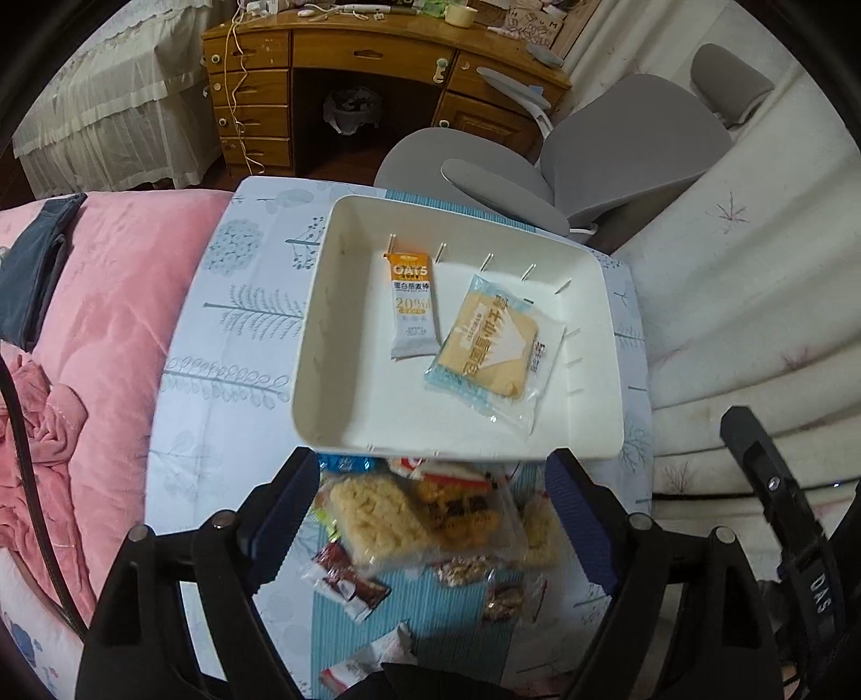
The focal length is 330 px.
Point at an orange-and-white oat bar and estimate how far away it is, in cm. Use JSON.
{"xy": [412, 307], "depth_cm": 35.4}
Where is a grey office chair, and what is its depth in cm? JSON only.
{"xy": [592, 156], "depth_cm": 55.2}
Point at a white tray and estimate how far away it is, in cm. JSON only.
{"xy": [592, 442], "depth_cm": 33.5}
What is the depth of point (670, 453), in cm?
38.4
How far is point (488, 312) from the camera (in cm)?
36.7
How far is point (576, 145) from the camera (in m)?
0.61
